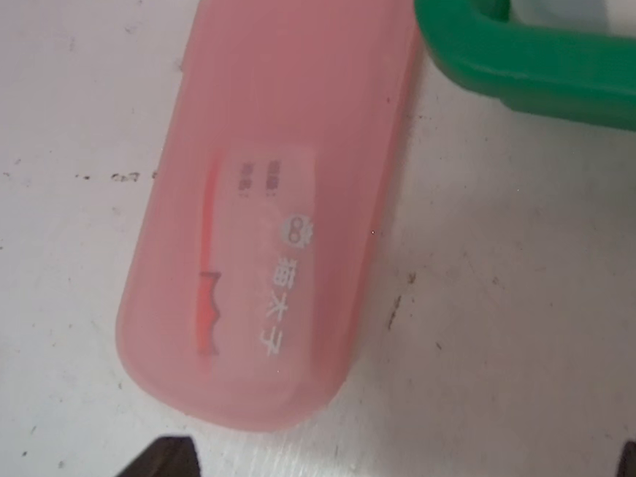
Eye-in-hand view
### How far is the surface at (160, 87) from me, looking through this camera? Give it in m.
0.199

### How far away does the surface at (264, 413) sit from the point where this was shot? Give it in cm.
17.0

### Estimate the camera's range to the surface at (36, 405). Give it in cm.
20.4

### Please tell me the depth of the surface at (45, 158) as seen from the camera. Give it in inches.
8.5

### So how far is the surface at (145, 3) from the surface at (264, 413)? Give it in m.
0.152

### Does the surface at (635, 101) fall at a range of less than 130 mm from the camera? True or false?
True

